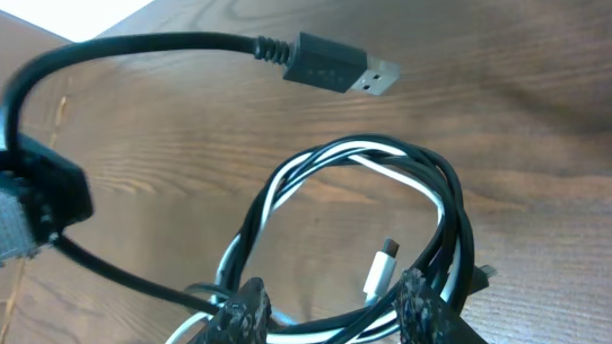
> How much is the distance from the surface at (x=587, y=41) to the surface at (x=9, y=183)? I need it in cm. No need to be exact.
28cm
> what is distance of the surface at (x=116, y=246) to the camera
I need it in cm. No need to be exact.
55cm
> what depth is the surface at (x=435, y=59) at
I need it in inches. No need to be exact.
11in
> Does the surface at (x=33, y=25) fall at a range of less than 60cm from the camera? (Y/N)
N
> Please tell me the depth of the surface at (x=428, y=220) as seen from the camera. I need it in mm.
255mm
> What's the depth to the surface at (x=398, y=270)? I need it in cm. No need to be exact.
26cm
